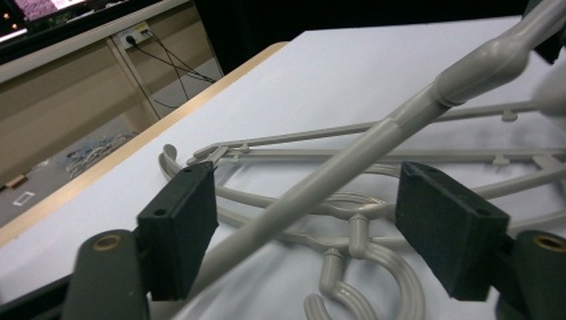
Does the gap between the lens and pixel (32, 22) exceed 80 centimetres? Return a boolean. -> True
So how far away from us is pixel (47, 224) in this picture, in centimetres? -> About 33.2 centimetres.
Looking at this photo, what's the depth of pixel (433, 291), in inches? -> Looks like 6.8 inches.
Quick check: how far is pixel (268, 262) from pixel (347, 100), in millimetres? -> The distance is about 227 millimetres.
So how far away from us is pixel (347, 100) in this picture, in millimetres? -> It's roughly 360 millimetres from the lens.
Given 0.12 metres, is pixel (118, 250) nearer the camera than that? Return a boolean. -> True
